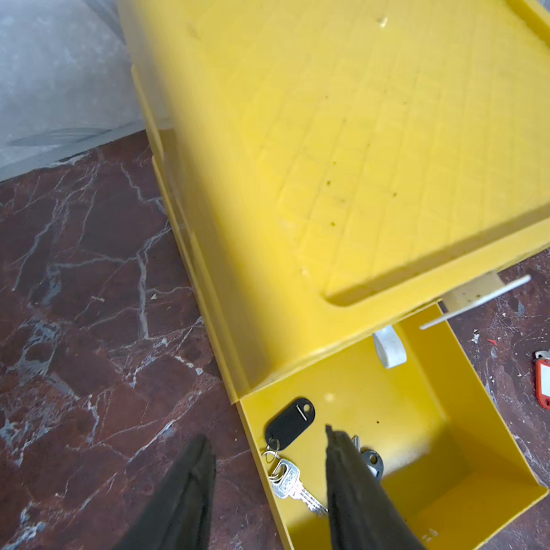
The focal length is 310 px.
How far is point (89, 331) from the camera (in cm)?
27.2
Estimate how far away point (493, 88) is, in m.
0.122
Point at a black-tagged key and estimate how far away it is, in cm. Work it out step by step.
Pixel: (290, 420)
Opposite edges: (267, 444), (311, 403)
Size in pixels = √((311 − 267)² + (444 − 403)²) = 60 px
True size ≈ 5.0 cm
Distance from the camera = focal length × true size ÷ size in pixels = 310 × 5.0 ÷ 60 = 25.8 cm
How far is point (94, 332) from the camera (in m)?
0.273
